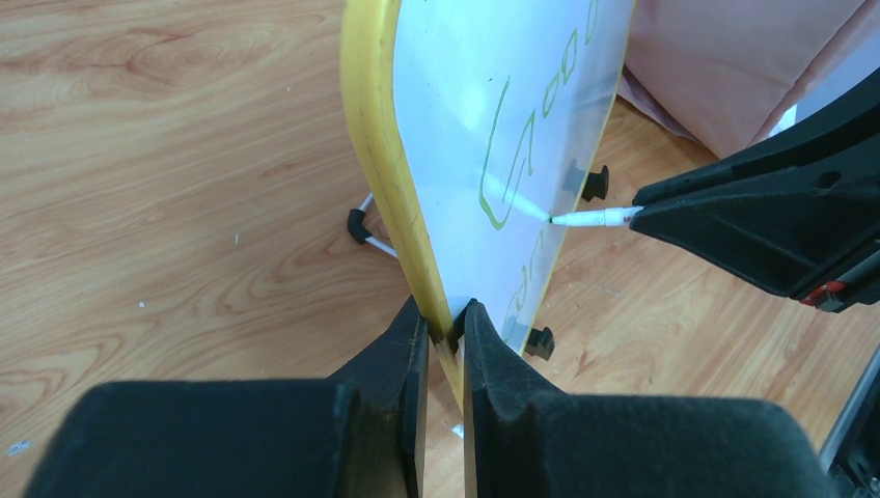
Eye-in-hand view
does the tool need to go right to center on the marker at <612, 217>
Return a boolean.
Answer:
True
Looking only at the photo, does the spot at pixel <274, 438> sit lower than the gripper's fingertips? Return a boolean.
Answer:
True.
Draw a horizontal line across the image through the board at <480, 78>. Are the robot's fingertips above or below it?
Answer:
In the image, the robot's fingertips are below the board at <480, 78>.
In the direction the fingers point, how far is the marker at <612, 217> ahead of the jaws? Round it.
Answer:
9cm or so.
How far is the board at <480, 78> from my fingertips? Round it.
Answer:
8cm away.
